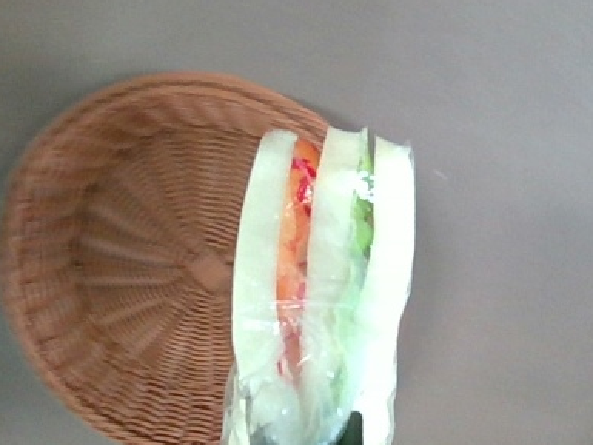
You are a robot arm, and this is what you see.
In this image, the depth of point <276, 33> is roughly 17.3 in.
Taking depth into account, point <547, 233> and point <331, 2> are 9.3 in apart.
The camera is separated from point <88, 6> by 18.0 in.
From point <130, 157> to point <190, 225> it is 2.6 in.
